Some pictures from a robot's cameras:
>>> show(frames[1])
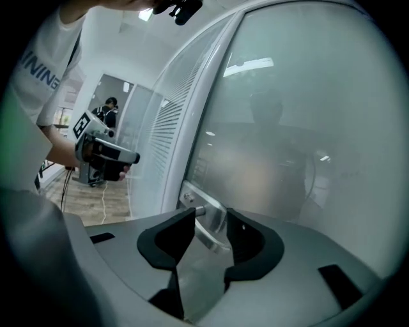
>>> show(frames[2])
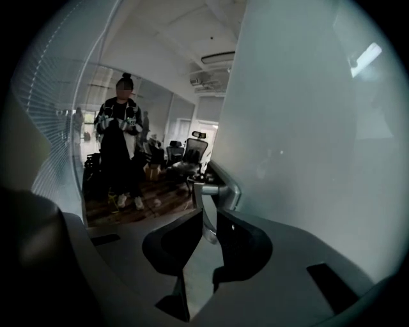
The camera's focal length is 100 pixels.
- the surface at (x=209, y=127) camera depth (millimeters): 3902
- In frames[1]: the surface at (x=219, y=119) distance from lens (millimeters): 253
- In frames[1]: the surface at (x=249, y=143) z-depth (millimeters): 188
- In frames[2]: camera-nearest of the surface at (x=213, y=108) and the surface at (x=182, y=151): surface at (x=182, y=151)
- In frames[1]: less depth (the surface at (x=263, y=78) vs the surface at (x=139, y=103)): surface at (x=263, y=78)
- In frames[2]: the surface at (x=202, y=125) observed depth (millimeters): 4056
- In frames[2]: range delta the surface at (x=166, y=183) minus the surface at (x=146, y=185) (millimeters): 286
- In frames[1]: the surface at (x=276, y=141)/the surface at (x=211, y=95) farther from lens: surface at (x=211, y=95)
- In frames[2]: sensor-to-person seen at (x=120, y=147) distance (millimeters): 826
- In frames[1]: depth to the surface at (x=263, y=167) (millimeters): 162
